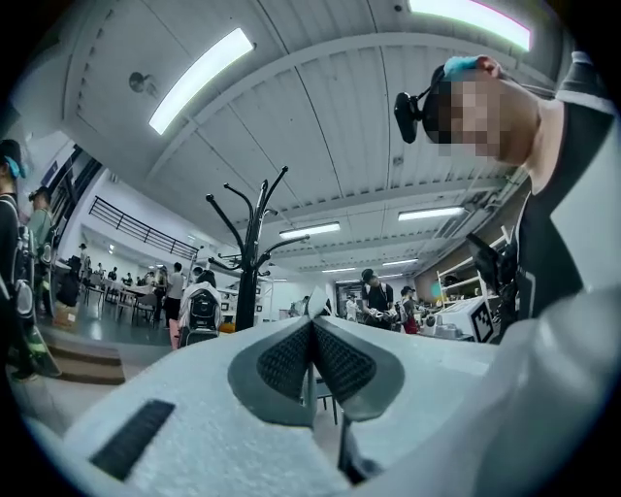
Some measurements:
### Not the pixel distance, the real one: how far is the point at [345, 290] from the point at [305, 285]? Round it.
About 5 ft

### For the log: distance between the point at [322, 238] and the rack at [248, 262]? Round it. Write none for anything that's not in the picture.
About 11 ft

